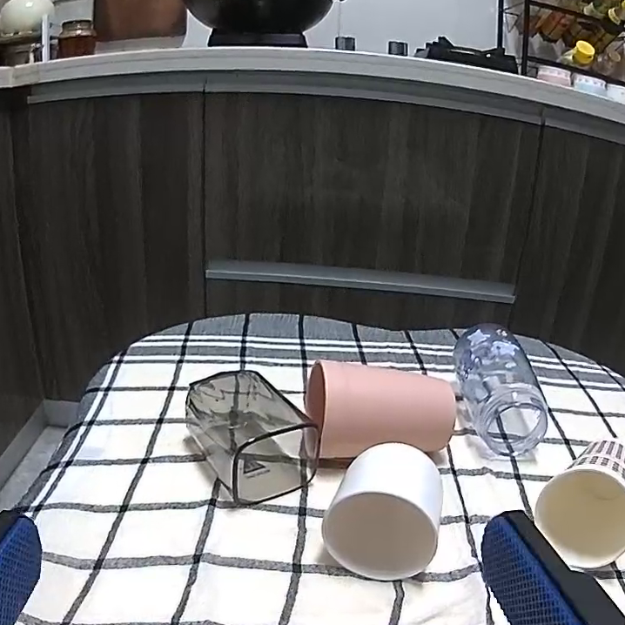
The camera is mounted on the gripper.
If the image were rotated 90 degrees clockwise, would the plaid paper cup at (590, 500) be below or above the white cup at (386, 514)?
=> below
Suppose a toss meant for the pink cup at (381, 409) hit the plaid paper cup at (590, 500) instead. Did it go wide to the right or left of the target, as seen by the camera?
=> right
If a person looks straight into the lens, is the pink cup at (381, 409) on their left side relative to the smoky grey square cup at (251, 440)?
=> yes
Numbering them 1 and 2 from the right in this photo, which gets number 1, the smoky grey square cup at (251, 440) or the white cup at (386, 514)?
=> the white cup
